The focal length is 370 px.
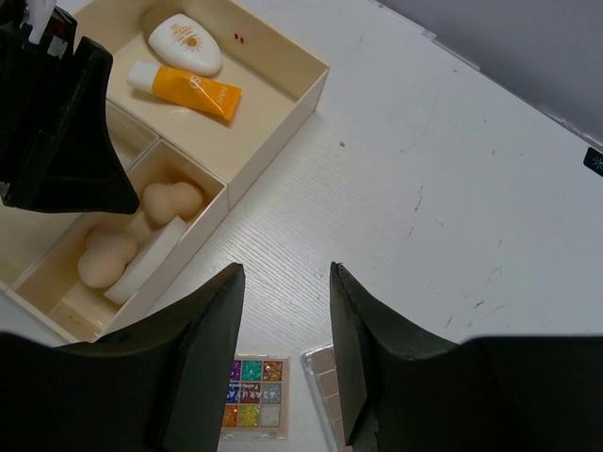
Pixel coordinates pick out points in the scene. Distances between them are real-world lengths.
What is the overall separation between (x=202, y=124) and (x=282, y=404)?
299 mm

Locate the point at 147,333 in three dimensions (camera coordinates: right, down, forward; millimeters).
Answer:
(-33, 22, 79)

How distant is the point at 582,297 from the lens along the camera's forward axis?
421 millimetres

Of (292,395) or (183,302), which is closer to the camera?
(183,302)

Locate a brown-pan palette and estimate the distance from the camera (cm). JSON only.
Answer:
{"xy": [320, 363], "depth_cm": 34.9}

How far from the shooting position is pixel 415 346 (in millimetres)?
71

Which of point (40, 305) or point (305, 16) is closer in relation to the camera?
point (40, 305)

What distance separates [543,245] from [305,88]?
333 millimetres

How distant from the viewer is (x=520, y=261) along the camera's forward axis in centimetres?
42.2

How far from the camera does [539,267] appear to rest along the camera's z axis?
0.423 metres

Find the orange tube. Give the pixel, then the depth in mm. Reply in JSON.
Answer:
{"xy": [186, 89], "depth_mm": 390}

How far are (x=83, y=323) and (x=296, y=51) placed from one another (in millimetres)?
328

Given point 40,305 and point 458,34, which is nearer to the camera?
point 40,305

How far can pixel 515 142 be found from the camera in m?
0.472

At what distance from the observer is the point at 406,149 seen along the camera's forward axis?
1.453 ft

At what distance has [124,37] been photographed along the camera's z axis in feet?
1.353

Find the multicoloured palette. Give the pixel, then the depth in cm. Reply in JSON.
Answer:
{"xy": [251, 392], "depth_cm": 33.3}

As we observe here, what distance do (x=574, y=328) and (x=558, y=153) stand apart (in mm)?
223

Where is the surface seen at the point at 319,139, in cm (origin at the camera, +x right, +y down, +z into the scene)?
(2.1, -10.6, 42.8)

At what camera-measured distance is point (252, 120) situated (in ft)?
1.371
